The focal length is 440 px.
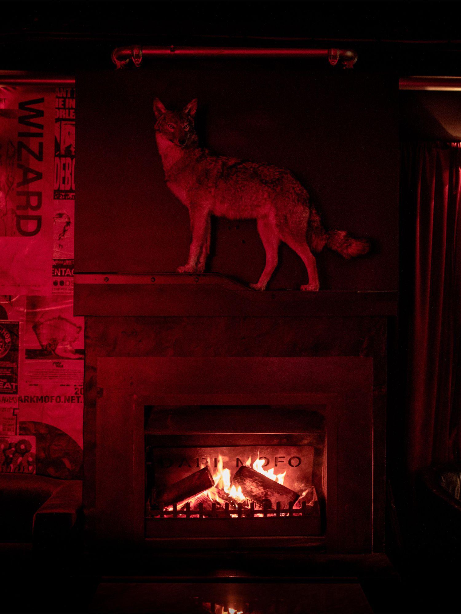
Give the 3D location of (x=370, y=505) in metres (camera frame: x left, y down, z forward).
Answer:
(-0.55, 0.78, 1.73)

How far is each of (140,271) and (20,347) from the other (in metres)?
0.79

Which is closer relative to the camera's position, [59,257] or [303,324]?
[303,324]

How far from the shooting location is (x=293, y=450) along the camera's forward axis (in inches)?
72.7

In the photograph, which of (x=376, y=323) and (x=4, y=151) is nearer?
(x=376, y=323)

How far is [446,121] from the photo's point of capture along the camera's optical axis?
6.80 ft

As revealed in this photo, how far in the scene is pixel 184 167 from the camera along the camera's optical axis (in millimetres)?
1737

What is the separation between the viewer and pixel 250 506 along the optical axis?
172cm

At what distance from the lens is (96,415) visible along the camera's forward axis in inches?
67.9

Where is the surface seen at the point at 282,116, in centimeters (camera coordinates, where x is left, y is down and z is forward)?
(-21, -77, 177)

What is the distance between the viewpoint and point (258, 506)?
1759 mm

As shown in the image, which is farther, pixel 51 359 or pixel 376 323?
pixel 51 359

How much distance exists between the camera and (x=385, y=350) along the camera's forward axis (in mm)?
1771

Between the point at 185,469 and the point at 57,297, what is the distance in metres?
1.00

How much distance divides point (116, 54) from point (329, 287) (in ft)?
4.14

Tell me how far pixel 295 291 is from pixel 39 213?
129 cm

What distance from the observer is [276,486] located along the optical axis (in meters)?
1.79

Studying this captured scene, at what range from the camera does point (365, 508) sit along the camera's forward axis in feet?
5.67

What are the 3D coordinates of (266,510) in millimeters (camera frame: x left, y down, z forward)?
(-142, 802, 1722)

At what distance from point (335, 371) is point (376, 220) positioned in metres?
0.63

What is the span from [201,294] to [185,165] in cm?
52
